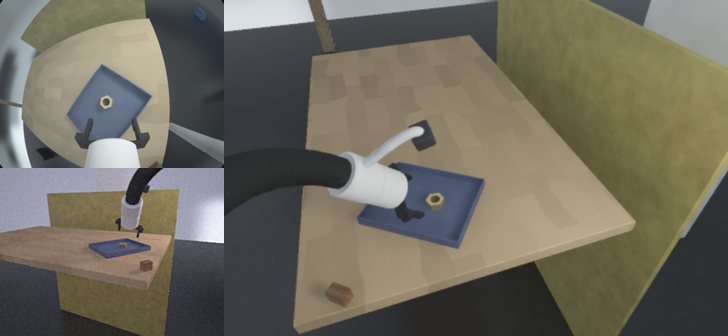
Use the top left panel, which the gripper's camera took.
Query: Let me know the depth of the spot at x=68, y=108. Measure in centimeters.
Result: about 27.7 cm
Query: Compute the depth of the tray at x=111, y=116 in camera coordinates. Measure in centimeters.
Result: about 22.2 cm
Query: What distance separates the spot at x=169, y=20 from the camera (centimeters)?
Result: about 127.3 cm
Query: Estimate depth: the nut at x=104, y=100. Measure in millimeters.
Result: about 231 mm
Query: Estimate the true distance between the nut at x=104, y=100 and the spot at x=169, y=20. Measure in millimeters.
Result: about 2295 mm
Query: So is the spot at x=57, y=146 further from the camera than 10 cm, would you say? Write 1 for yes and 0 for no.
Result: 1
